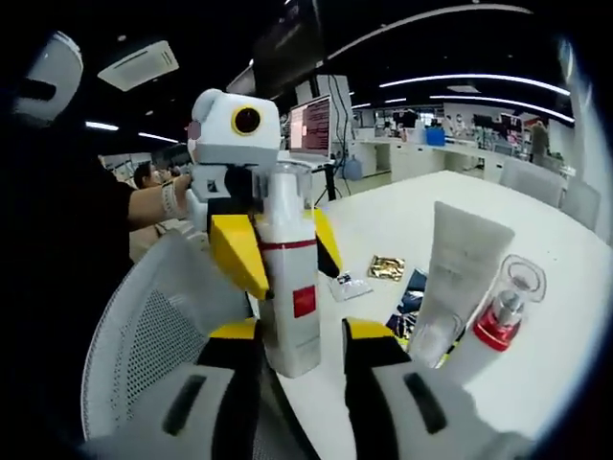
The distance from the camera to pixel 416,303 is 248 mm.
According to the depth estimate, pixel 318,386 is 174 mm from the camera.
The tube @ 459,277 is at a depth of 102 mm.
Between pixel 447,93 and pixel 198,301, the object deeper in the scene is pixel 447,93.
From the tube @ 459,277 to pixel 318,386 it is 183 mm.
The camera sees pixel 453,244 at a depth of 104 mm.
